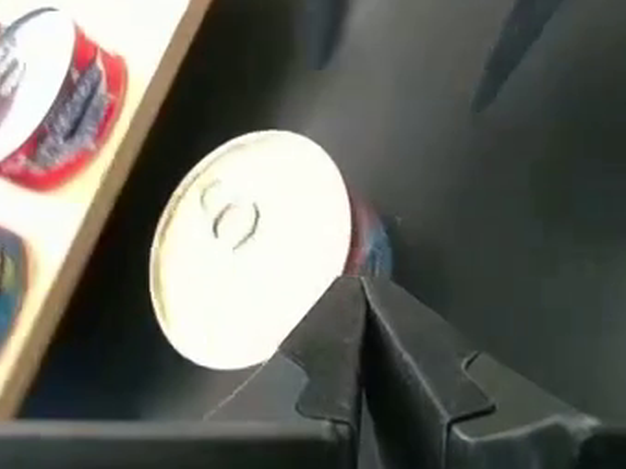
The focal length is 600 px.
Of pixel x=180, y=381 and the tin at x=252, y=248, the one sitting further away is pixel x=180, y=381.
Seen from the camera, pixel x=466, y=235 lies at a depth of 8.7 inches.
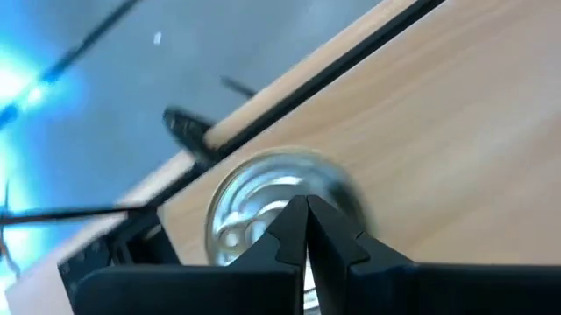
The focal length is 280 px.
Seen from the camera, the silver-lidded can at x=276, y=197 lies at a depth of 7.0 inches.
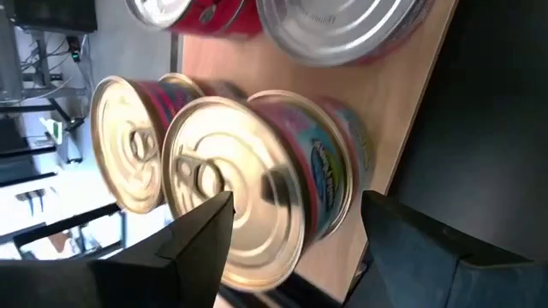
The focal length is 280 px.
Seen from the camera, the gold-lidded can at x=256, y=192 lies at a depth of 4.6 inches.
